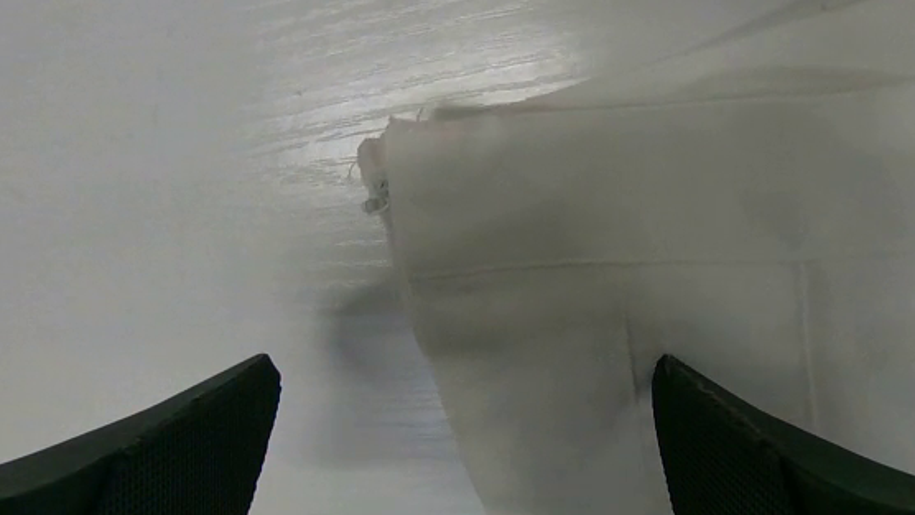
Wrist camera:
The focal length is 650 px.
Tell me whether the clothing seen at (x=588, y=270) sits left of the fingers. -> No
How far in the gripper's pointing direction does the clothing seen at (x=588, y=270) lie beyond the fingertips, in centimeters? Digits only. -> 1.6
